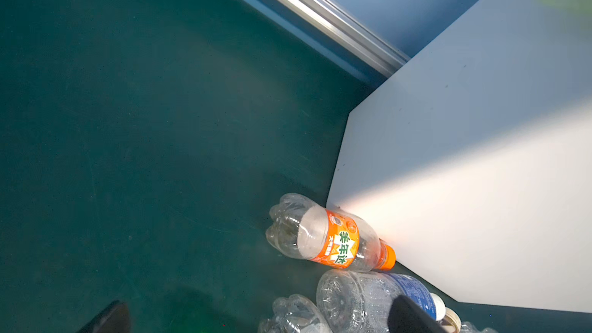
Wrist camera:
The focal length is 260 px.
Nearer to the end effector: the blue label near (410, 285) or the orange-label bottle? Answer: orange-label bottle
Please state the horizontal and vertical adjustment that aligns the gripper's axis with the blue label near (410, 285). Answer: right by 16.5 cm, down by 15.2 cm
